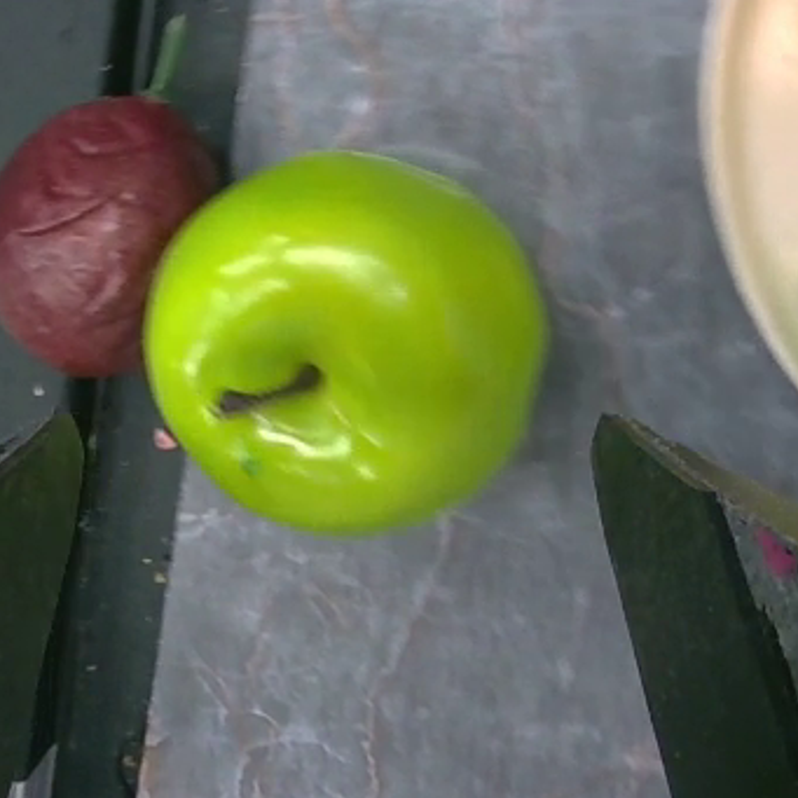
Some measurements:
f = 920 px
[request] Sweeping your gaze from the left side of the picture, which of the round dark red fruit at (104, 181) or the green apple would you notice earlier? Answer in JSON.
[reply] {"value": "the round dark red fruit"}
[request] If the camera were pointing due north, would the round dark red fruit at (104, 181) be east or west of the green apple? Answer in JSON.
[reply] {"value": "west"}
[request] Reading the photo as a north-up map, which of the green apple or the round dark red fruit at (104, 181) would you reach first when walking in from its northern edge? Answer in JSON.
[reply] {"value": "the round dark red fruit"}
